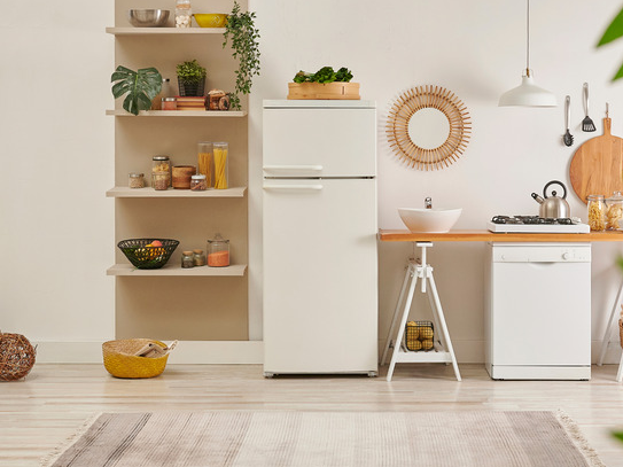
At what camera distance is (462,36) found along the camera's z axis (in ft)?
16.7

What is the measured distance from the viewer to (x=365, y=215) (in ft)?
15.4

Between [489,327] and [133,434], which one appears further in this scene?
[489,327]

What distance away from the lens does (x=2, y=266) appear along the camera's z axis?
5350mm

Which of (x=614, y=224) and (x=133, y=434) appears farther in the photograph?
(x=614, y=224)

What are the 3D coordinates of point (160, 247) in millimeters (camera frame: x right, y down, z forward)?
(-847, 77, 4996)

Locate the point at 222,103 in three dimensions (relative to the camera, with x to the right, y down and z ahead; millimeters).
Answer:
(-504, -730, 5014)

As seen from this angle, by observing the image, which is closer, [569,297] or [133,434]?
[133,434]

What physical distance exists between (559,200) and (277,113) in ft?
5.35

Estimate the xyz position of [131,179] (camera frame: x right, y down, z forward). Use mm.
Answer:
(-1032, -309, 5121)

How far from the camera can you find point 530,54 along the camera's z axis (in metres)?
5.07

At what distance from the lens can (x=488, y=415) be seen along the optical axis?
4072mm

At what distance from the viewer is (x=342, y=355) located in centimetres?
480

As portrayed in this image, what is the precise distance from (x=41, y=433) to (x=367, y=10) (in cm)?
288

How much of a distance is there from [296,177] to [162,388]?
1310 mm

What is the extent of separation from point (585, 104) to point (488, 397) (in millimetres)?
1836

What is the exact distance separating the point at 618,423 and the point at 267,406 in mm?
1622

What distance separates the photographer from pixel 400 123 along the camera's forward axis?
5.12 meters

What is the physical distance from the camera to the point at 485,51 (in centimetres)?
509

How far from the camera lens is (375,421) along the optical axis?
4009mm

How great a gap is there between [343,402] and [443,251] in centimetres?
127
